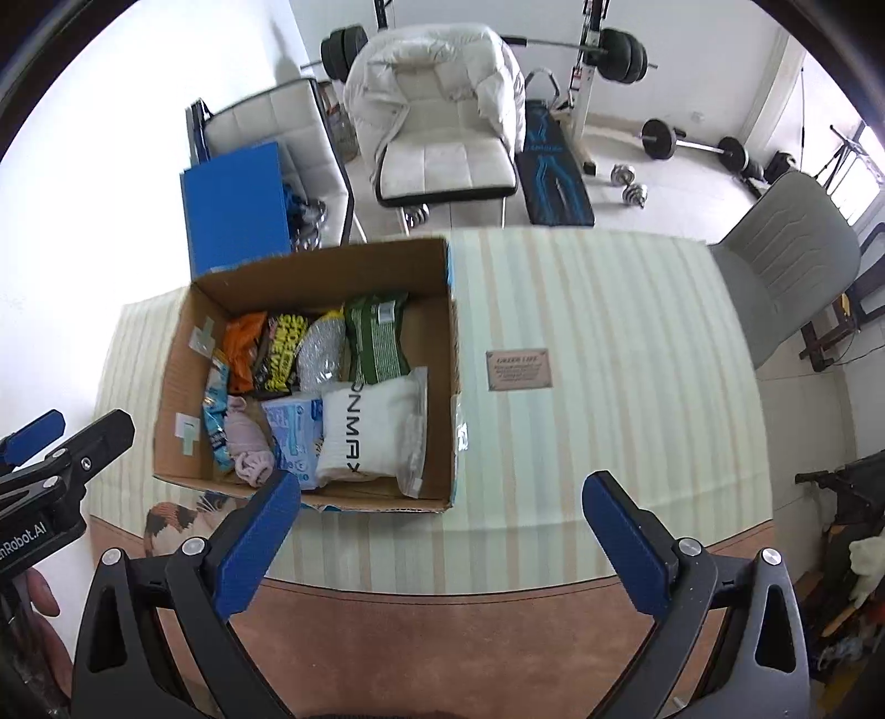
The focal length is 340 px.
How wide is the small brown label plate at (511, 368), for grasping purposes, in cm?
4.7 cm
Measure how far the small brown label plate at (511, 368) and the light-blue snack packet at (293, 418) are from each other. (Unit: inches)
9.7 in
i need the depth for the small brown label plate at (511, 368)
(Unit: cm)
39.1 cm
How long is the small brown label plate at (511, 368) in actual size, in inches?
2.9 in
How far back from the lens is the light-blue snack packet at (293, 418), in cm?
31.9 cm
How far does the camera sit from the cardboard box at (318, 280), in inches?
14.8 in
